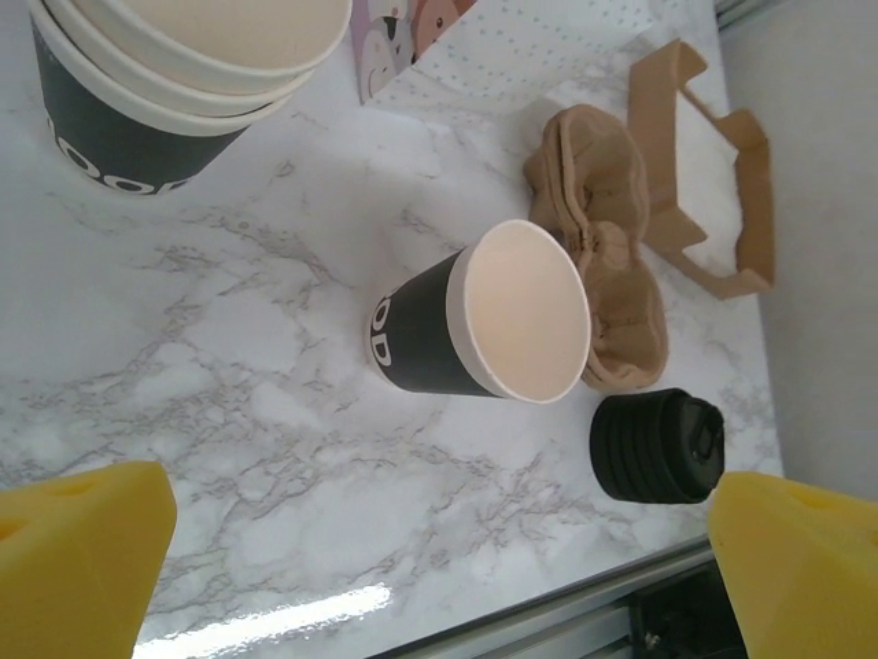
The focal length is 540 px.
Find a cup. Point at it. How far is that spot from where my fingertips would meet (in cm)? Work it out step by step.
Where the fingertips would meet: pixel (442, 494), depth ≈ 9.5 cm
Cup: pixel (491, 321), depth ≈ 31.8 cm
Forward = object depth − fingertip depth = 31.8 − 9.5 = 22.3 cm
Right of the fingertips ≈ 3.1 cm
Down from the fingertips ≈ -3.3 cm
Straight-line distance = √(forward² + right² + down²) = √(22.3² + 3.1² + (-3.3)²) = 22.8 cm
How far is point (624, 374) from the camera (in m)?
0.385
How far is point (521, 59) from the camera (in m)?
0.310
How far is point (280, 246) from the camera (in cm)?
30.0
